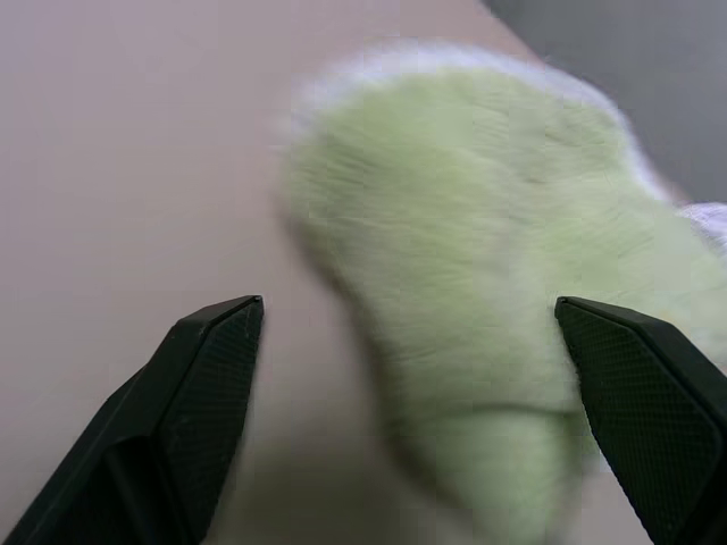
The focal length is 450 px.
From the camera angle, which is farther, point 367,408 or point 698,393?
point 367,408

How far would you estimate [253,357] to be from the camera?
0.09 meters

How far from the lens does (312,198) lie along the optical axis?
10.0cm

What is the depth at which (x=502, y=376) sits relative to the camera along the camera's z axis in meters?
0.09

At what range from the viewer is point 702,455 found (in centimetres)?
6.1

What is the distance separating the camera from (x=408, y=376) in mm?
89

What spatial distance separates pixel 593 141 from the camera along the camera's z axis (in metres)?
0.13

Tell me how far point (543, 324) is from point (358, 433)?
4.5cm

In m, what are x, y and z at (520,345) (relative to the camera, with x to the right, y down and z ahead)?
(0.032, 0.015, 0.091)

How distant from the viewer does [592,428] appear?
0.291 feet

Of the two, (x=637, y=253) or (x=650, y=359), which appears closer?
(x=650, y=359)

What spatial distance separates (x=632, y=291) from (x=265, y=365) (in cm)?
9.8

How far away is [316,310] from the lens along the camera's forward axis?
0.351ft

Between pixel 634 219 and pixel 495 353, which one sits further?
pixel 634 219

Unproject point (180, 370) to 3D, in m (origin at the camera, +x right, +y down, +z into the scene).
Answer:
(-0.028, 0.015, 0.067)

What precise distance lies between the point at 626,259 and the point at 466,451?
0.07 metres

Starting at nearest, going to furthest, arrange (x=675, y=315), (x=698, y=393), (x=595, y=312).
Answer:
(x=698, y=393) < (x=595, y=312) < (x=675, y=315)

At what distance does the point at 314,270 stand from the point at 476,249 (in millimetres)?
41

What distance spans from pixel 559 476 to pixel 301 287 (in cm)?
7.1

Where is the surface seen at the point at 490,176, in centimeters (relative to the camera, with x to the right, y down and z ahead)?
(2.9, -2.2, 10.1)

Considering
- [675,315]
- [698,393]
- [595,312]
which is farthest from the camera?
[675,315]

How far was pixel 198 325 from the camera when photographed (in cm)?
7.6

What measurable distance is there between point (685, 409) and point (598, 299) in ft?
0.18
